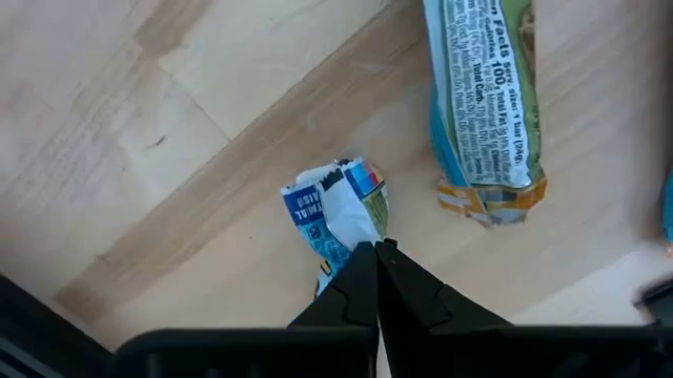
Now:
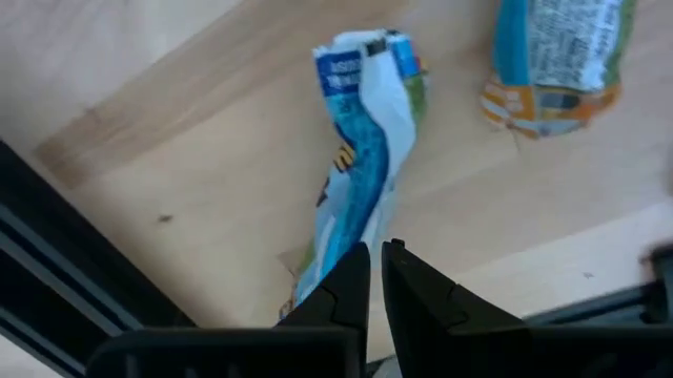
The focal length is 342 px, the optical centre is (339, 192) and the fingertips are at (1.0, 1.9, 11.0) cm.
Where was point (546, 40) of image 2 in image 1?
[472, 152]
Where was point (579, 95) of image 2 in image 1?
[514, 190]
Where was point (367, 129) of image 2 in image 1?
[336, 250]
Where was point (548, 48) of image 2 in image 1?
[477, 158]
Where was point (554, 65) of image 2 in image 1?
[486, 169]
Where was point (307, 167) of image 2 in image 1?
[294, 280]
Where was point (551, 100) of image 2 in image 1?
[493, 195]
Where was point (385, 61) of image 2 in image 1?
[342, 188]
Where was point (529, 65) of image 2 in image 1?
[465, 171]
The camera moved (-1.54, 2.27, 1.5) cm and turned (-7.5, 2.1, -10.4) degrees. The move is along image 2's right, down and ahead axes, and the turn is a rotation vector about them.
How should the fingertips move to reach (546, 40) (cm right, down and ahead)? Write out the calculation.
Same point in image 1: (472, 152)
Lens distortion: small
Without the rotation = (472, 152) rotated by (7.5, -2.1, 10.4) degrees = (469, 131)
Disparity in y = 131 − 40 = 91 px
Pixels from centre = 131 − 192 = -61 px
Depth = (focal length × move down − pixels from centre × move ahead) ÷ disparity = (342 × 2.27 − (-61) × 1.5) ÷ 91 = (776.34 − (-91.5)) ÷ 91 = 867.84 ÷ 91 = 9.5 cm
Right of the camera = (x − centre x) × depth ÷ focal length = (546 − 339) × 9.5 ÷ 342 = 5.8 cm
Down from the camera = (y − centre y) × depth ÷ focal length = (40 − 192) × 9.5 ÷ 342 = -4.2 cm
Offset = (right, down, depth) − fingertips = (5.8, -4.2, 9.5) − (1.0, 1.9, 11.0) = (4.8, -6.1, -1.5) cm
Between the fingers? no
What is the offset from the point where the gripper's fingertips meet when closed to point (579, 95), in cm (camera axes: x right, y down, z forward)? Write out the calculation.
Same point in image 1: (514, 190)
Lens distortion: small
Without the rotation = (514, 190) rotated by (7.5, -2.1, 10.4) degrees = (501, 176)
Disparity in y = 176 − 95 = 81 px
Pixels from centre = 176 − 192 = -16 px
Depth = (focal length × move down − pixels from centre × move ahead) ÷ disparity = (342 × 2.27 − (-16) × 1.5) ÷ 81 = (776.34 − (-24)) ÷ 81 = 800.34 ÷ 81 = 9.9 cm
Right of the camera ≈ 7.1 cm
Down from the camera ≈ -2.9 cm
Offset = (right, down, depth) − fingertips = (7.1, -2.9, 9.9) − (1.0, 1.9, 11.0) = (6.1, -4.8, -1.1) cm
Between the fingers? no
